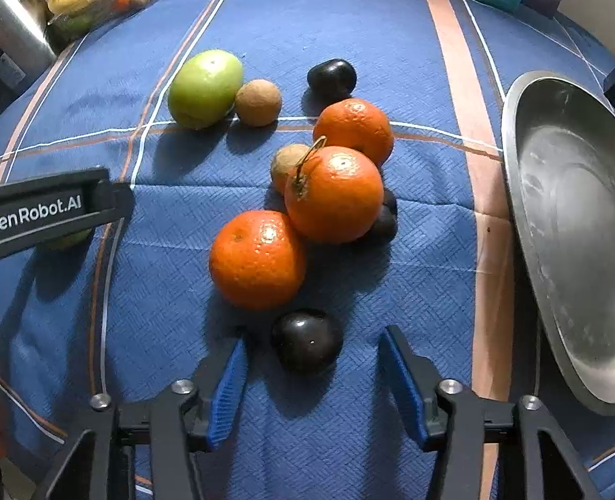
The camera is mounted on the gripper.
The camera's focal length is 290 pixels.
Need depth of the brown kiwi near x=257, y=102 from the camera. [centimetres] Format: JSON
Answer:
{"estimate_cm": 12.9}
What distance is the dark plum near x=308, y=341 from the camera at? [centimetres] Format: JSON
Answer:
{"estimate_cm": 10.2}
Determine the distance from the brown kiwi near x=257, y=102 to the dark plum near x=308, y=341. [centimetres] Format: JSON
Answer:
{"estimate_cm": 11.4}
